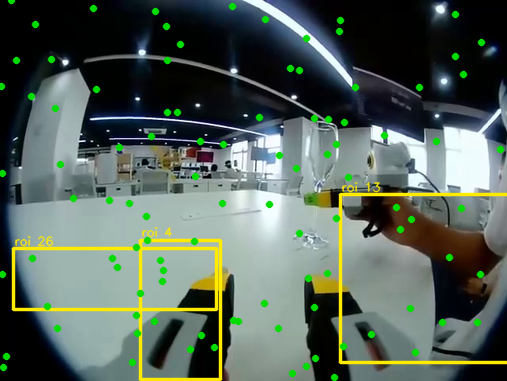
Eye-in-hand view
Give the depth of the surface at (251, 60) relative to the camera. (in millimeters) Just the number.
2048
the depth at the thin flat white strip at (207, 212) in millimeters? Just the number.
571
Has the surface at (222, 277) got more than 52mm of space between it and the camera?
Yes.
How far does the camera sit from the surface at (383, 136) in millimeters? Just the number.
794
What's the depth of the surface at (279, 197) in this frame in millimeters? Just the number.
1040
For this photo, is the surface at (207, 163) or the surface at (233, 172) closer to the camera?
surface at (233, 172)
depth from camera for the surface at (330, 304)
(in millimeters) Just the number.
70
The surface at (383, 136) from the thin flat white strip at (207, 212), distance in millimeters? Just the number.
1053
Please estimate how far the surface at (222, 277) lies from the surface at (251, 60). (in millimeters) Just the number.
2945
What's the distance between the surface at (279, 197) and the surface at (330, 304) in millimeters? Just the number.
973
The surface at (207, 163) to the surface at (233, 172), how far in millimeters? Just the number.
1899
